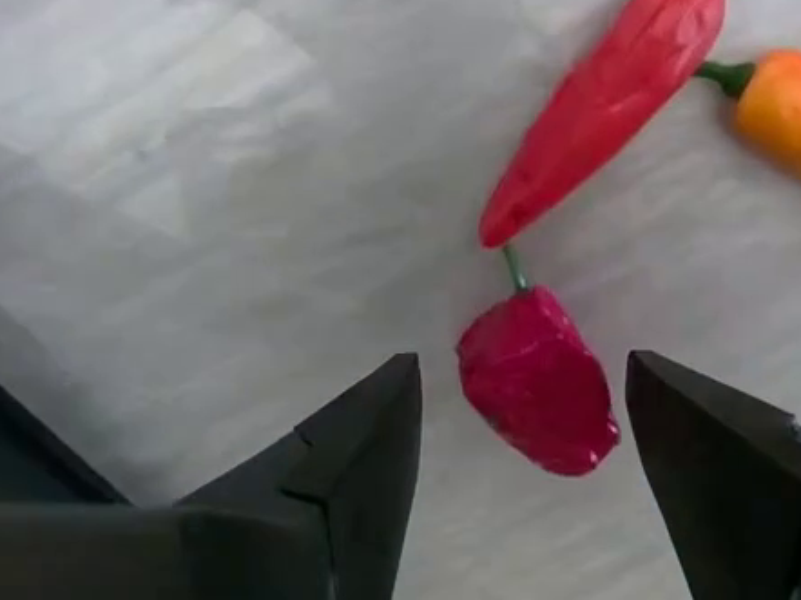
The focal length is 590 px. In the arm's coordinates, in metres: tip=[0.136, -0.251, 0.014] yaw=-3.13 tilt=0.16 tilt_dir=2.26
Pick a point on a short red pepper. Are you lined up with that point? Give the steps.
Short red pepper: pixel (535, 379)
Where the gripper would land: (521, 382)
Offset right in the picture ≈ 0.001 m
Offset up in the picture ≈ 0.005 m
Picture right, in the arm's axes = (cos(yaw), sin(yaw)) = (cos(-3.13), sin(-3.13)) = (-1.000, -0.012)
Picture up, in the arm's axes = (-sin(yaw), cos(yaw)) = (0.012, -1.000)
Move = offset right × picture right + offset up × picture up = 0.001 × (-1.000, -0.012) + 0.005 × (0.012, -1.000) = (-0.001, -0.005) m
New position = tip + move = (0.136, -0.251) + (-0.001, -0.005) = (0.135, -0.256) m
Distance to move = √((-0.001)² + (-0.005)²) = 0.005 m
Lined up (within 0.02 m)? 0.005 < 0.02, so yes
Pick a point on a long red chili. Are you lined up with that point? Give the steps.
Long red chili: pixel (607, 93)
Where the gripper would land: (521, 382)
Offset right in the picture ≈ 0.012 m
Offset up in the picture ≈ 0.051 m
Picture right, in the arm's axes = (cos(yaw), sin(yaw)) = (cos(-3.13), sin(-3.13)) = (-1.000, -0.012)
Picture up, in the arm's axes = (-sin(yaw), cos(yaw)) = (0.012, -1.000)
Move = offset right × picture right + offset up × picture up = 0.012 × (-1.000, -0.012) + 0.051 × (0.012, -1.000) = (-0.011, -0.051) m
New position = tip + move = (0.136, -0.251) + (-0.011, -0.051) = (0.125, -0.302) m
Distance to move = √((-0.011)² + (-0.051)²) = 0.052 m
Lined up (within 0.02 m)? 0.052 ≥ 0.02, so no
